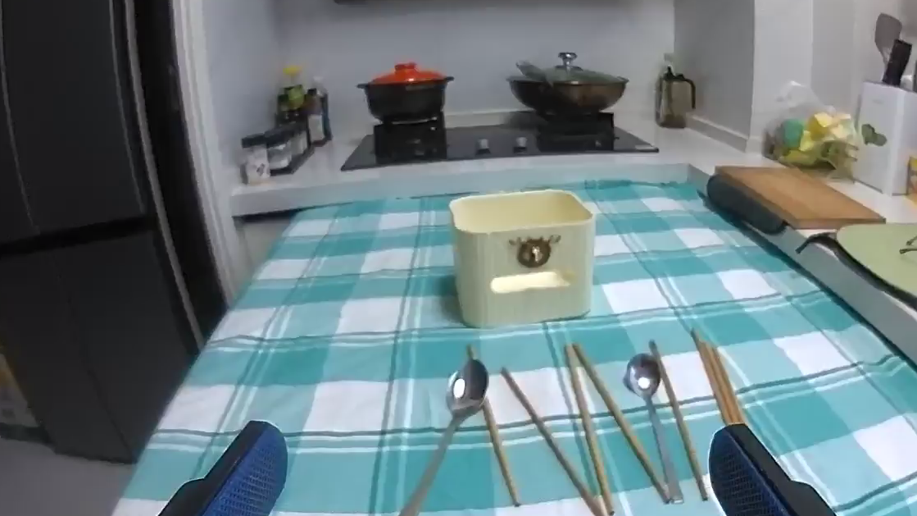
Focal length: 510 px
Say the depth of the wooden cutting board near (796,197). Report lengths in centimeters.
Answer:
77.0 cm
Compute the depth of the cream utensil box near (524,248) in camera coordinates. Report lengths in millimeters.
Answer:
555 mm
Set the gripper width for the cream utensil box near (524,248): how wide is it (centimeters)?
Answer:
15.7 cm
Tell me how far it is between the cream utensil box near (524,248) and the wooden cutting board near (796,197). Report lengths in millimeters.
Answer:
557 mm
